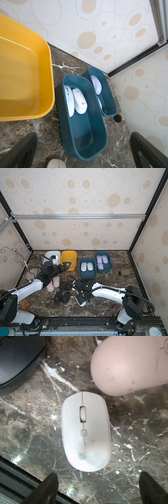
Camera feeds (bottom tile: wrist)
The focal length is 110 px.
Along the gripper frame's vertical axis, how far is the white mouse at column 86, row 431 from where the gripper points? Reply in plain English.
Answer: Move 1.9cm up.
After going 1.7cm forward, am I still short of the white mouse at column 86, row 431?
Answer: yes
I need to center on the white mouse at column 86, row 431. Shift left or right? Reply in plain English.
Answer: Left.
